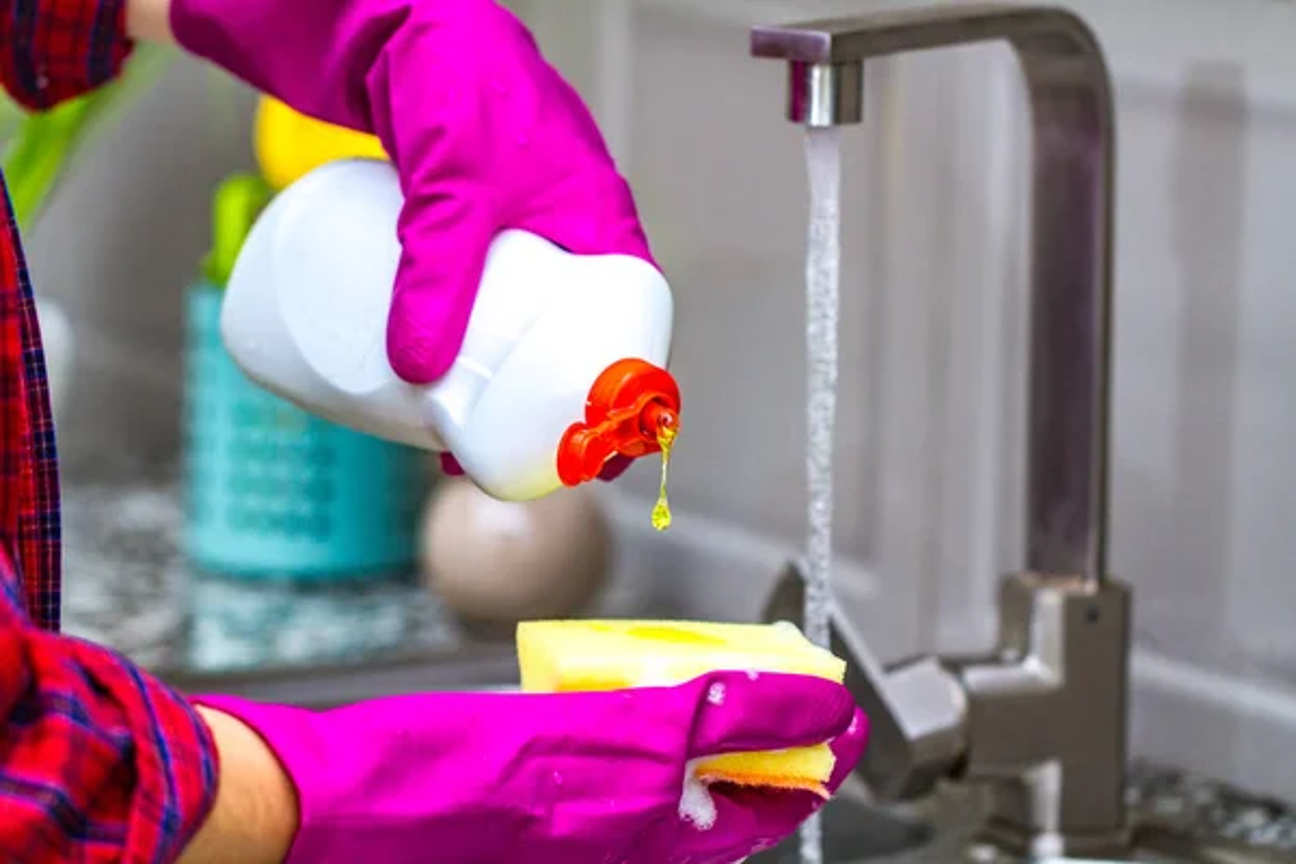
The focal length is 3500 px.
Compute the real length of the white detergent bottle. Measure in m. A rough figure will do. Leave out the unit.
Answer:
0.2
Does the teal canister surpass 0.3 m in width? (yes/no)
Answer:
no
0.039 m: is the white detergent bottle wider than that? (yes/no)
Answer:
yes
Distance from camera: which is greater, the teal canister or the white detergent bottle?
Answer:
teal canister
